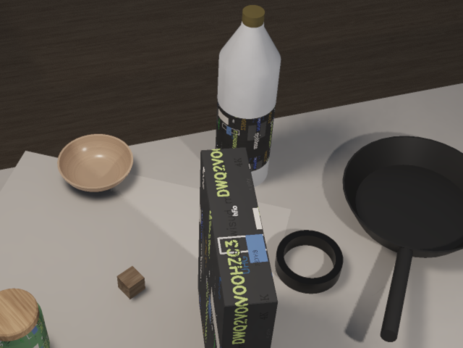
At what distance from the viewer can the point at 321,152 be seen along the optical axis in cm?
128.0

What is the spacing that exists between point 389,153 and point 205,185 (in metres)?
0.508

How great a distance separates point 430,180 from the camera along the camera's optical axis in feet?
4.077

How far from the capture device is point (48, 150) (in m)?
2.378

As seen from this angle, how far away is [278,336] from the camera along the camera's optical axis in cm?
103.7

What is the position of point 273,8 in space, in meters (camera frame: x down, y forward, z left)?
(-0.645, 2.949, -0.162)

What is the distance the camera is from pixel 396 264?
3.515ft

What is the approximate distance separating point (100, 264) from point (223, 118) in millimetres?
281

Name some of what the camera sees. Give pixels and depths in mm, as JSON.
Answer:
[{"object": "box", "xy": [233, 256], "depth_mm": 766}, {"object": "pan", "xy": [406, 206], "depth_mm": 1202}]

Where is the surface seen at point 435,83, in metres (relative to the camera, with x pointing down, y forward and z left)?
(-0.323, 2.686, -0.727)

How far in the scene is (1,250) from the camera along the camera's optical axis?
111.3 centimetres

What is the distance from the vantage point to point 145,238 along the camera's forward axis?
1140 mm

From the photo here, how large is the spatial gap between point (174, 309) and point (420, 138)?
1.650 ft

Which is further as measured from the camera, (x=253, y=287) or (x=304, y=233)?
(x=304, y=233)

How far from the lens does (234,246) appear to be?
77.5 centimetres

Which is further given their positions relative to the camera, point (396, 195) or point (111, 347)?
point (396, 195)

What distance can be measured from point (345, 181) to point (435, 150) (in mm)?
180

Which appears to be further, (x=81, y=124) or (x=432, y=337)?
(x=81, y=124)
